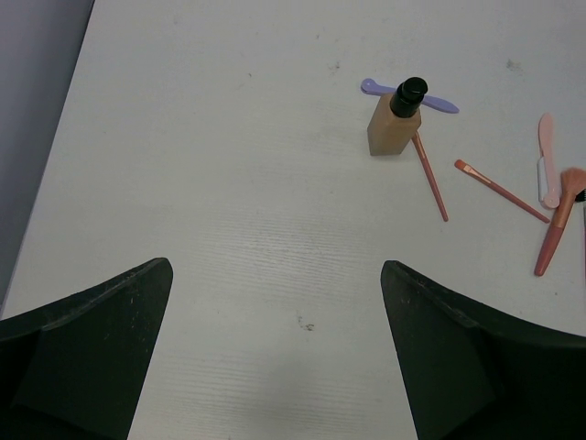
- Would the upright tan bottle @ (394, 124) appear on the left or right if this photo were shown mirrored?
= left
- If this image were rotated 180 degrees, which side of the upright tan bottle @ (394, 124) would the gripper be on, right or left?
= right
